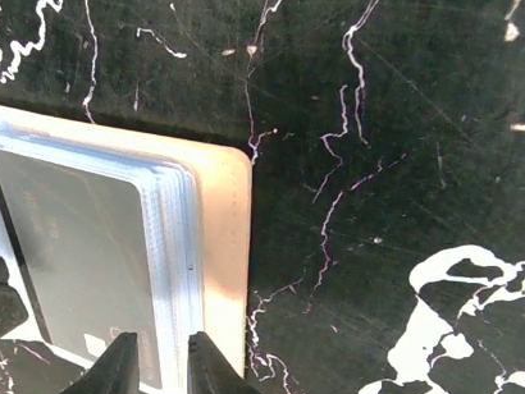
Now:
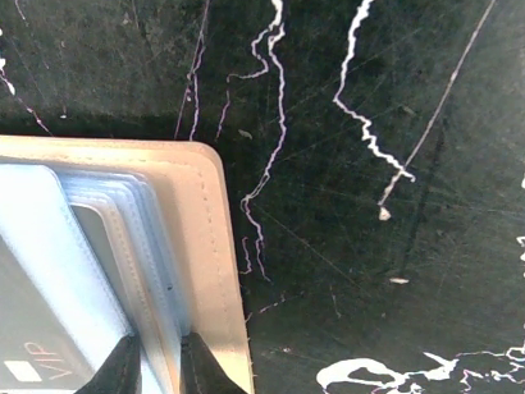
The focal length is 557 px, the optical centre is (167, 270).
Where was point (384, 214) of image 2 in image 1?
[512, 32]
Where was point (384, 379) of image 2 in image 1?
[491, 273]
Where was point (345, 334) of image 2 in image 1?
[448, 212]
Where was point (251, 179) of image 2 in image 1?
[359, 3]
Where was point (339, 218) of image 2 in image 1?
[457, 44]
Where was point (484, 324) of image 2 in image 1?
out of view
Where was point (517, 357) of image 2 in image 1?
out of view
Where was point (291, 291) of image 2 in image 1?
[390, 155]
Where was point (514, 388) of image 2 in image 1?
out of view
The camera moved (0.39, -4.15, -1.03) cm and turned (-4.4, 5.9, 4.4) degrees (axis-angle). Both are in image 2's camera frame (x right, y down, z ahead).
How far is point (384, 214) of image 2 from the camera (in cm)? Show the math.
Match in image 1: (512, 32)
Lens distortion: too large to triangulate
Estimated depth: about 10.6 cm
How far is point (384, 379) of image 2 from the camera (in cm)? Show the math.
Match in image 1: (491, 273)
Lens distortion: small
With the camera's turn undone = (491, 273) rotated by (4.4, -5.9, -4.4) degrees = (417, 210)
Shift in y = 210 - 379 = -169 px
Pixels from centre = 210 - 270 = -60 px
Depth = (focal length * move down - pixels from centre * move ahead) / shift = (557 * (-4.15) - (-60) * (-1.03)) / (-169) = (-2311.55 - 61.8) / (-169) = -2373.35 / (-169) = 14.0 cm
